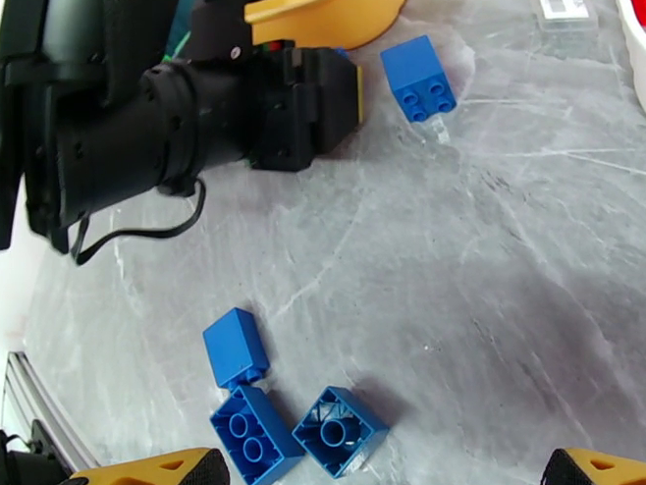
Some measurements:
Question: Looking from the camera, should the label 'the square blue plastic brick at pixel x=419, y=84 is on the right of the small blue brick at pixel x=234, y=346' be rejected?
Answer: No.

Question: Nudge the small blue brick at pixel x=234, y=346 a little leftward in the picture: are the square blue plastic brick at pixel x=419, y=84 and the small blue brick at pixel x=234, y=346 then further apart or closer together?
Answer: Further apart.

